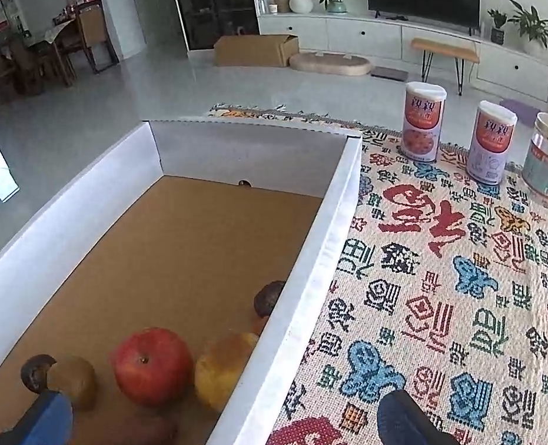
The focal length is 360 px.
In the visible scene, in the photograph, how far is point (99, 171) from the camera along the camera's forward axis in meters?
0.426

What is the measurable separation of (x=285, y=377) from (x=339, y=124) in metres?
0.524

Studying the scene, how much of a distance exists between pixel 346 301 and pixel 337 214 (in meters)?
0.096

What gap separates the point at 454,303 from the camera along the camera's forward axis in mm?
349

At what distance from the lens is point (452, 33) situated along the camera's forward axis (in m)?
2.205

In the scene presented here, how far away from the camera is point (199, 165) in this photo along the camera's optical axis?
1.714ft

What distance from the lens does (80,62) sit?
3.618m

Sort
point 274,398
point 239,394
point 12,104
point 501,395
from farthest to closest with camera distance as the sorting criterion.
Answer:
1. point 12,104
2. point 501,395
3. point 274,398
4. point 239,394

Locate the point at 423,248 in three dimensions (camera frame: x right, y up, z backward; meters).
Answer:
(0.181, -0.026, -0.411)

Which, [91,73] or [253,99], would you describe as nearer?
[253,99]

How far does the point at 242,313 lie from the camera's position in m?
0.350

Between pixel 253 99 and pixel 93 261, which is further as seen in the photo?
pixel 253 99

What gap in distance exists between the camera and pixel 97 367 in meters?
0.305

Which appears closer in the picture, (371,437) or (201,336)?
(371,437)

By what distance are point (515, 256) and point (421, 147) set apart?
0.227 meters

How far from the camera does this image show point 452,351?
0.306 meters

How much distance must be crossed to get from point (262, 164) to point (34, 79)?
175.84 inches

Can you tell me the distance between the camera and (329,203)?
1.055ft

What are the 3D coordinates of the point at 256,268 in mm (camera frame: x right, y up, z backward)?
(-19, -50, -395)

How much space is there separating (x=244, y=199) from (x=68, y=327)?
10.94 inches

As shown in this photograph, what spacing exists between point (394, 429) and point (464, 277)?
1.106 ft

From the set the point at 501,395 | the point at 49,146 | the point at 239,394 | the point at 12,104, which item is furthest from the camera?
the point at 12,104

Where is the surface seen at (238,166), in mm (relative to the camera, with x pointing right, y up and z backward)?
(-47, 78, -499)
